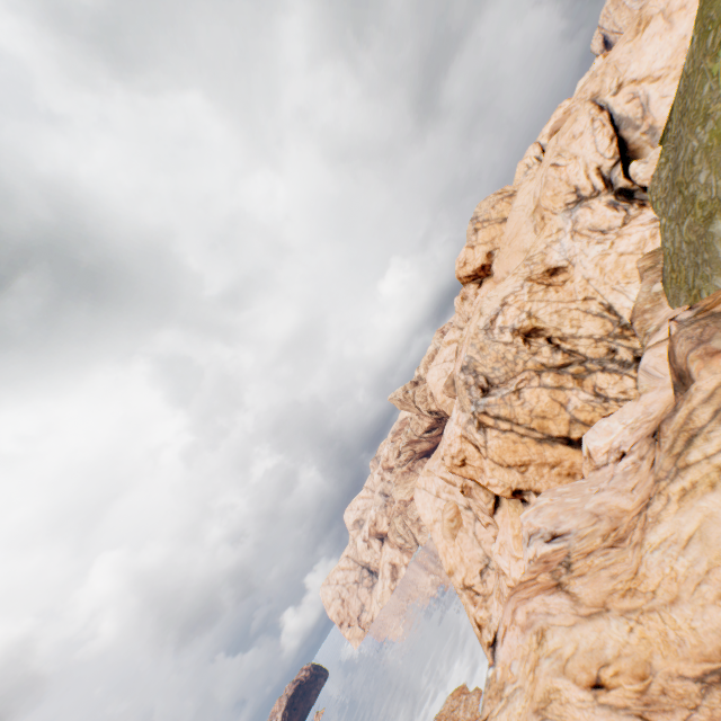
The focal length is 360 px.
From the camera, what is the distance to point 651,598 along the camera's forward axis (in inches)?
407

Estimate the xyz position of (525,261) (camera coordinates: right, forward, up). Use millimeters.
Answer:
(15666, 34219, 9357)

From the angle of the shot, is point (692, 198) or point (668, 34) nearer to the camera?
point (692, 198)

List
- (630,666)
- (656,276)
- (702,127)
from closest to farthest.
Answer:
(630,666), (702,127), (656,276)

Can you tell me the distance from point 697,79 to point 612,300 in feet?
45.4

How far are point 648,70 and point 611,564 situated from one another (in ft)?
113

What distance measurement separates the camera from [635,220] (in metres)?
28.3

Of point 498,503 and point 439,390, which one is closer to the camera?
point 498,503

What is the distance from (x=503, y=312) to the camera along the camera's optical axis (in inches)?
1267

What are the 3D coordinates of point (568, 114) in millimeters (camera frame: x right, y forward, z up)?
(18846, 32688, 22319)

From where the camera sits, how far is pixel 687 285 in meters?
18.7

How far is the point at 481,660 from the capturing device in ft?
161

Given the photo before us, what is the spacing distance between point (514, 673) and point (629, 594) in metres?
4.47

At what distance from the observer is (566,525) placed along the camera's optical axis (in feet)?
54.2

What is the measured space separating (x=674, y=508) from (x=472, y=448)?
2498 cm

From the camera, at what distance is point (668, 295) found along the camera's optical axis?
69.6ft

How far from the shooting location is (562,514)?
17500 mm

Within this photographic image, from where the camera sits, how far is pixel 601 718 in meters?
8.79

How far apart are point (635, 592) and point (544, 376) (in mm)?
20328

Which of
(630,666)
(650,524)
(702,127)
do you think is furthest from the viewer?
(702,127)

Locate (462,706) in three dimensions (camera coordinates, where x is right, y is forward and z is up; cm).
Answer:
(1277, 4516, -4339)

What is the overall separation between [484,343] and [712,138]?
18.7 meters
